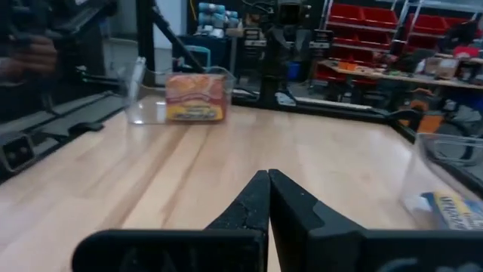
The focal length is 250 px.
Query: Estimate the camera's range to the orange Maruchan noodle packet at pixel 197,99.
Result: Roughly 52.7 centimeters.
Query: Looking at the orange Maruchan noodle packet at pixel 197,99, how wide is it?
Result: roughly 12.9 centimeters
